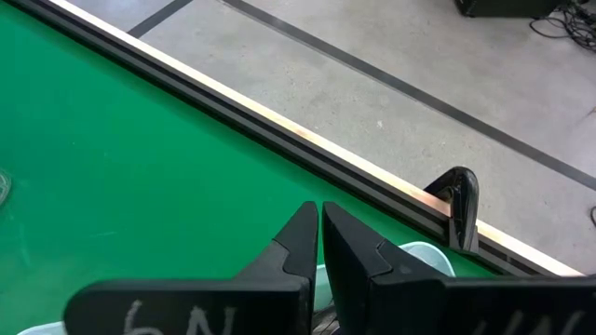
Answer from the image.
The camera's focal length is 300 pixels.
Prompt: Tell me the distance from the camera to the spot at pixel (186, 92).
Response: About 1.0 feet

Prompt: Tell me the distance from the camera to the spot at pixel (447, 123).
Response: About 5.0 feet

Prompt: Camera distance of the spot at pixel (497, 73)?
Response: About 5.9 feet

